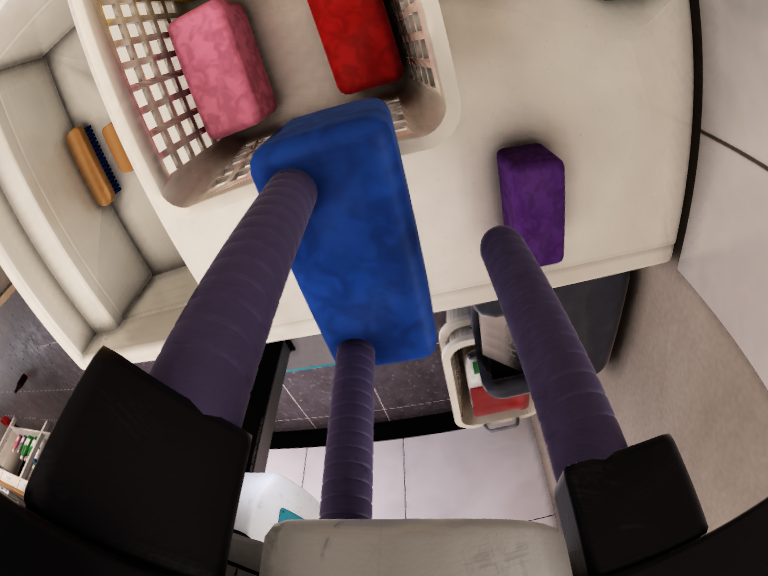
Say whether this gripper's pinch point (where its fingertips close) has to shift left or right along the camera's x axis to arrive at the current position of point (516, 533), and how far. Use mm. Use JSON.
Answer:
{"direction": "right", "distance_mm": 16}

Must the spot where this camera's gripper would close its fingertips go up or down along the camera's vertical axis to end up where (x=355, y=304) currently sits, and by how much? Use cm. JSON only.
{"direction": "down", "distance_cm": 1.8}

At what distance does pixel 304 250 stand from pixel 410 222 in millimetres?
39

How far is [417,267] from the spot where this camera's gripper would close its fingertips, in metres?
0.014

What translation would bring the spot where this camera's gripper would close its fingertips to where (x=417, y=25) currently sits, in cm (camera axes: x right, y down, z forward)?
(2.0, -14.7, 3.9)

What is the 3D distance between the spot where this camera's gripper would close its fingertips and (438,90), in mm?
118

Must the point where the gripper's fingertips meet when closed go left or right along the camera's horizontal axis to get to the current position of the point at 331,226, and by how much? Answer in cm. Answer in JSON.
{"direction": "left", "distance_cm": 1.8}

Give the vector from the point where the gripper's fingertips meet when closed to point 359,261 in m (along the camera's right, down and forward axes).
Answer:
(-0.009, 0.002, -0.011)

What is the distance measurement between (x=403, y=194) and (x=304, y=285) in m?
0.051

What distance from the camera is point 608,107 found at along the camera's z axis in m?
0.283

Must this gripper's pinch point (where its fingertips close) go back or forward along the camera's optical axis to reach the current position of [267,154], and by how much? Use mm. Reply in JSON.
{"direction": "back", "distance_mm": 33}

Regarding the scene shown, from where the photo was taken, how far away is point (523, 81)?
0.277 meters

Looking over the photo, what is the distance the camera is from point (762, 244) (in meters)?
0.219

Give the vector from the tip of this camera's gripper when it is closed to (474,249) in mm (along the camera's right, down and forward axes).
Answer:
(99, -31, 250)

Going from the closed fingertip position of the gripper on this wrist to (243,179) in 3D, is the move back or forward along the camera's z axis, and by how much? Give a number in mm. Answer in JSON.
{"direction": "forward", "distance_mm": 83}

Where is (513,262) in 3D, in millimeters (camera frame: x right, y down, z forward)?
(40, -8, 107)

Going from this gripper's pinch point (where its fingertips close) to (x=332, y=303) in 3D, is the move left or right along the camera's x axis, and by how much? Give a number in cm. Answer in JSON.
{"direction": "left", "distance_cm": 2.0}

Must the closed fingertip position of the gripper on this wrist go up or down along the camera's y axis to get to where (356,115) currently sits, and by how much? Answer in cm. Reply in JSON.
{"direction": "up", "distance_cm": 4.4}

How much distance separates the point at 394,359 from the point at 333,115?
0.346 feet

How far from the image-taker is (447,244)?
387 millimetres
